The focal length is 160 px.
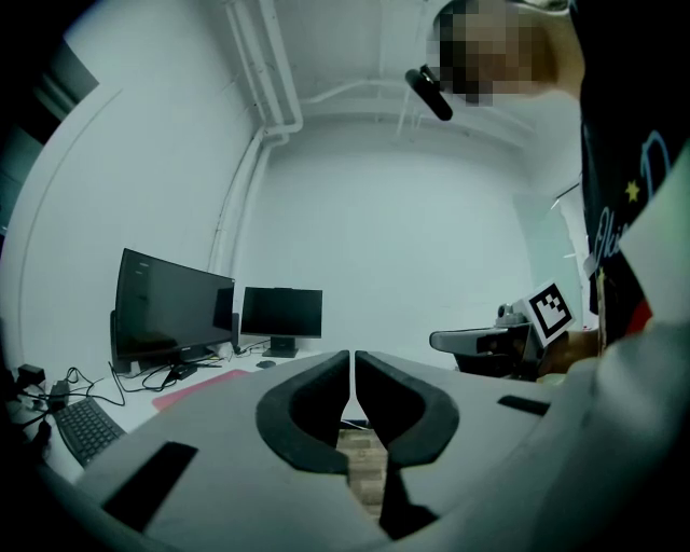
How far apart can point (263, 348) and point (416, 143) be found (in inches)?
110.01

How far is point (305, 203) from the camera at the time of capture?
1.495 metres

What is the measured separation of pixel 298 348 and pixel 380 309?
710 millimetres

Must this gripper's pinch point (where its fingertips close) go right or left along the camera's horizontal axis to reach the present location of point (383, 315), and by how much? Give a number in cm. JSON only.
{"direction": "right", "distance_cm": 27.0}

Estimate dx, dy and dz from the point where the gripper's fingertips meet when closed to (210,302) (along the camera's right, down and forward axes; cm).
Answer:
(-69.9, 9.1, 55.7)

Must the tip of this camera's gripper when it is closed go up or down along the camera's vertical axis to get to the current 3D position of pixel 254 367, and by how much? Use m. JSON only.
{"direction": "down", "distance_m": 0.430}

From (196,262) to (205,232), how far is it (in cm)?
21.2

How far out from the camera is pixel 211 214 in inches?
35.18

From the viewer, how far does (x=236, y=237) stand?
1150mm

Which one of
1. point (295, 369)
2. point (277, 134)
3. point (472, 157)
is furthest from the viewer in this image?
point (472, 157)

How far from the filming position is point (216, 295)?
70.5cm

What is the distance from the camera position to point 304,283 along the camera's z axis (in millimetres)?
1322

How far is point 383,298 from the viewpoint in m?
1.300

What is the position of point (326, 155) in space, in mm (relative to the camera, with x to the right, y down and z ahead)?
(-264, -1384, 1654)

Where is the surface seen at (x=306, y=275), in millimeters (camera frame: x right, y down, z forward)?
(-351, 14, 1335)

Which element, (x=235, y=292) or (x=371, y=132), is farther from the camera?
(x=371, y=132)

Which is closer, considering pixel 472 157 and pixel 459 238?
pixel 459 238

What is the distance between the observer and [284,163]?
64.44 inches

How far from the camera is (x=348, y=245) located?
1396 mm

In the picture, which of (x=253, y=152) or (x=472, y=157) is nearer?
(x=253, y=152)

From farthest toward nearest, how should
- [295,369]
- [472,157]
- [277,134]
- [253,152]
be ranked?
[472,157], [277,134], [253,152], [295,369]

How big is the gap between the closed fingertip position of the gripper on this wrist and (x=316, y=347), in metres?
1.238

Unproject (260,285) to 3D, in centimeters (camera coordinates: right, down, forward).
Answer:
(-76.5, 9.9, 130.8)

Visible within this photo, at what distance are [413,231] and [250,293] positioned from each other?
1437mm

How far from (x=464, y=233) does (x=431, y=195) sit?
517mm

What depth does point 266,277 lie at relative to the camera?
1325 millimetres

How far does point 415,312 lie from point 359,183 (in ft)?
4.426
